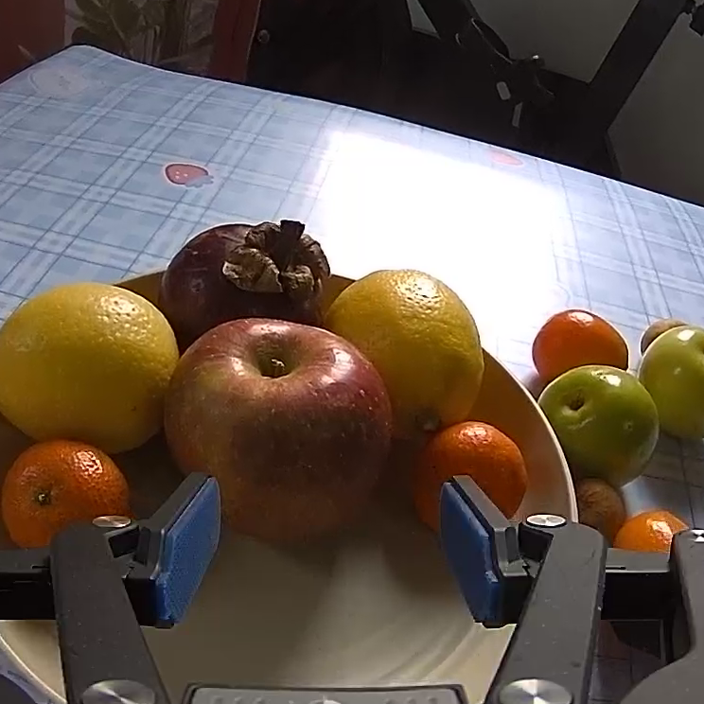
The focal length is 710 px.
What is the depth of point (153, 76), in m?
0.489
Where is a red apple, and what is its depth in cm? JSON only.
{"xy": [280, 409], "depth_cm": 17.5}
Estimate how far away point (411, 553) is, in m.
0.206
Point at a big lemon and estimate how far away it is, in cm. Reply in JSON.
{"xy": [416, 332], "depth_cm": 21.8}
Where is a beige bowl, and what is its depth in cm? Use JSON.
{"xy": [364, 606], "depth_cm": 19.0}
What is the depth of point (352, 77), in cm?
114.8
